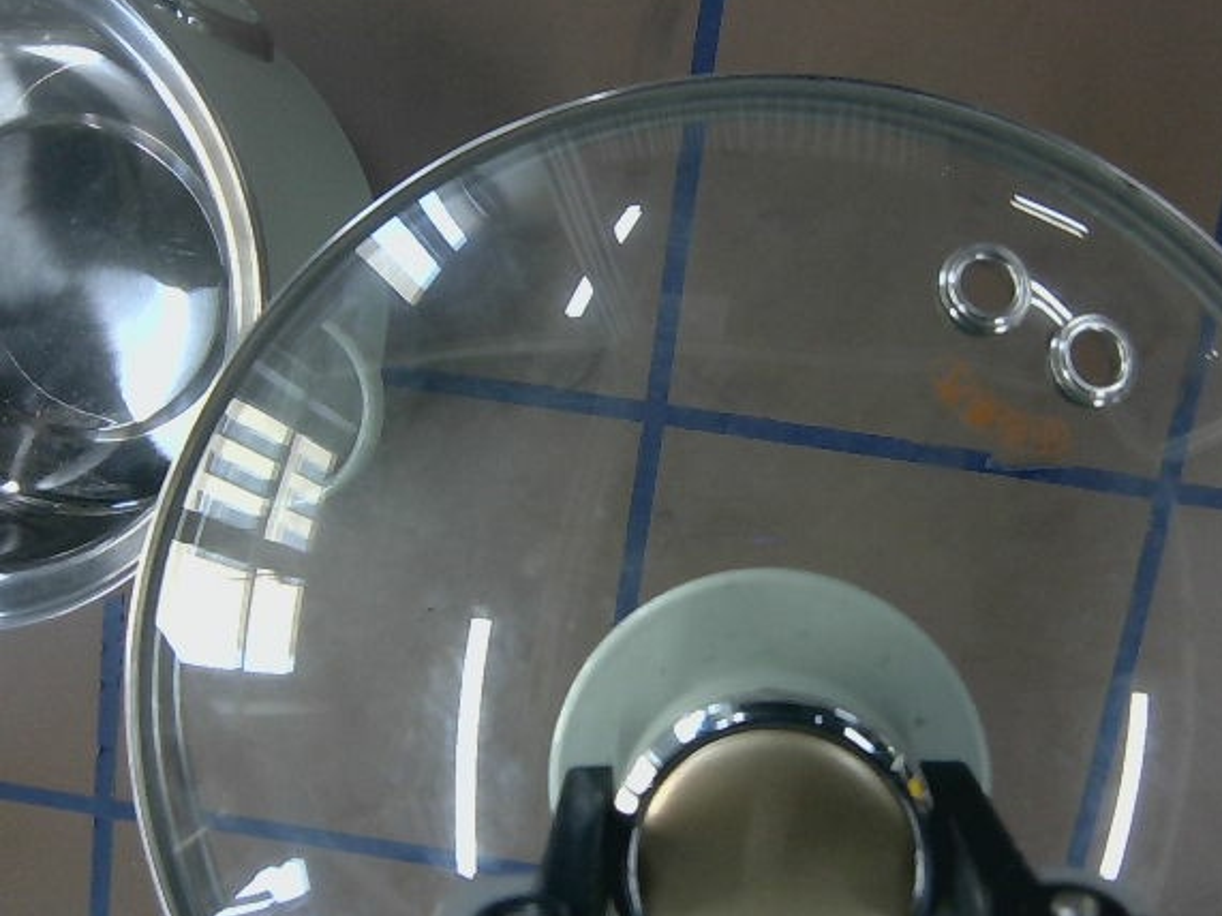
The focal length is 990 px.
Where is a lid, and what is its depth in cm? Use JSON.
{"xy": [131, 294], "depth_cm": 41.0}
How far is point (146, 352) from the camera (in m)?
0.412
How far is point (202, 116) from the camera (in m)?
0.304
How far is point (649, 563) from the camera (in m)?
0.442
